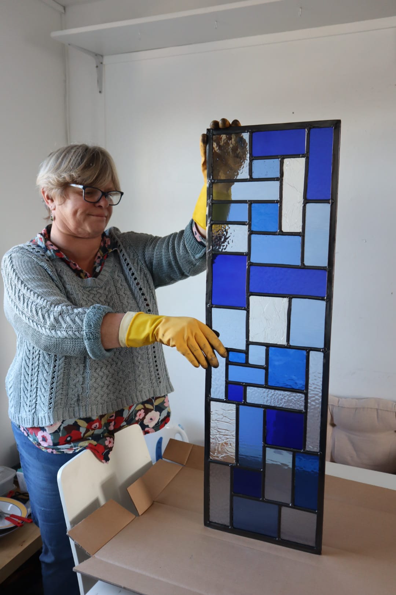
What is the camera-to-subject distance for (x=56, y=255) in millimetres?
1147

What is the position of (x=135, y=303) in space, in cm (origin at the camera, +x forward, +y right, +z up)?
(125, -17, -2)

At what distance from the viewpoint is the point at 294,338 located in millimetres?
927

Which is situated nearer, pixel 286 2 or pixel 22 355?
pixel 22 355

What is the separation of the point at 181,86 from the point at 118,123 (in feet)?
1.27

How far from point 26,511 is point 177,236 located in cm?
129

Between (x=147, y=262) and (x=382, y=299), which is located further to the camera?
(x=382, y=299)

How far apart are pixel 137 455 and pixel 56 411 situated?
273 millimetres

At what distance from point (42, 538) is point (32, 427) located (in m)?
0.31

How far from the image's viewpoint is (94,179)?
1.17 metres

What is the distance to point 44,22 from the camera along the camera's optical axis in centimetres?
217

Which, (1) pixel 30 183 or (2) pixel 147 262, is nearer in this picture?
(2) pixel 147 262

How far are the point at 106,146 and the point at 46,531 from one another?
184 cm

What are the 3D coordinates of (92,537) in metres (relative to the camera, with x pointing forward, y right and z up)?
(0.92, -0.21, -0.49)

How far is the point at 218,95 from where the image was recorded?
209 cm

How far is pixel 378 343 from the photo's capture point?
1.98 metres

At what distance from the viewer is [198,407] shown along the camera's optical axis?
7.71 ft

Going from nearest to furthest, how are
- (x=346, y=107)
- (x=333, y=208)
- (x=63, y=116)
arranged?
(x=333, y=208), (x=346, y=107), (x=63, y=116)

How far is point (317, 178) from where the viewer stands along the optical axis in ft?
2.85

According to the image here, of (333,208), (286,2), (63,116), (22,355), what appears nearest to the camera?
(333,208)

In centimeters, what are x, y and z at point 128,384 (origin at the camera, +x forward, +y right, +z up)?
(119, -18, -23)

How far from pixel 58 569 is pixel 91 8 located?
2.38 meters

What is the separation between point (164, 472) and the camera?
116cm
